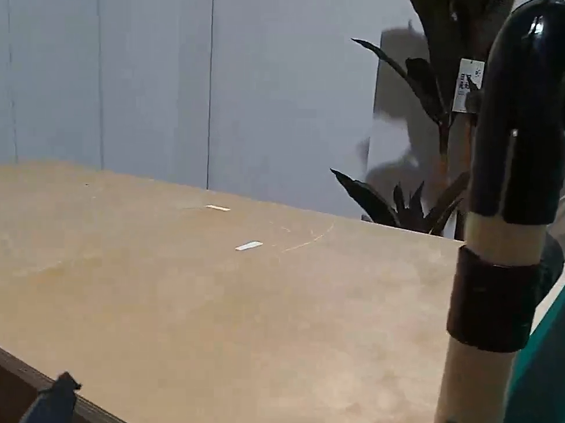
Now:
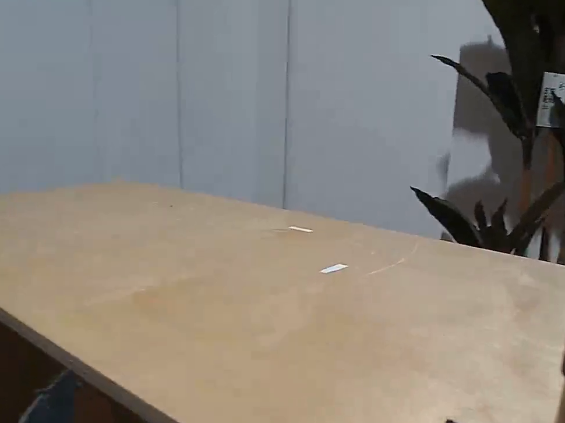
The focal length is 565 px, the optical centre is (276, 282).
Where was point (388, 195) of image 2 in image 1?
[309, 178]
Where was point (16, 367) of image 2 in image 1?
out of view
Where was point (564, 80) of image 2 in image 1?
[480, 66]
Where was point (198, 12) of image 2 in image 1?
out of view
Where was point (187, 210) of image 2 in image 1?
[103, 188]
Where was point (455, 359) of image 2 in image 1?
[363, 332]
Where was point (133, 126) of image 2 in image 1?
[50, 104]
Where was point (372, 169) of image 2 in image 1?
[295, 152]
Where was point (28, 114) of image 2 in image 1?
out of view
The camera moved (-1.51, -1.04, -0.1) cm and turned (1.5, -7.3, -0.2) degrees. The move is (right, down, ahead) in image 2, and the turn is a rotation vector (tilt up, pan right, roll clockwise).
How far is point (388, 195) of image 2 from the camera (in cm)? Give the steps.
In image 1: (309, 178)
Lens distortion: small
Corrected for the turn = (309, 178) rotated by (-1.5, 7.3, 0.2) degrees = (382, 192)
Shift in x = 382 - 388 = -6 px, too small to triangulate
Estimated depth: about 204.4 cm
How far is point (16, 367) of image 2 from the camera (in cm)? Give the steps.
In image 1: out of view, so can't triangulate
Estimated depth: about 125.9 cm
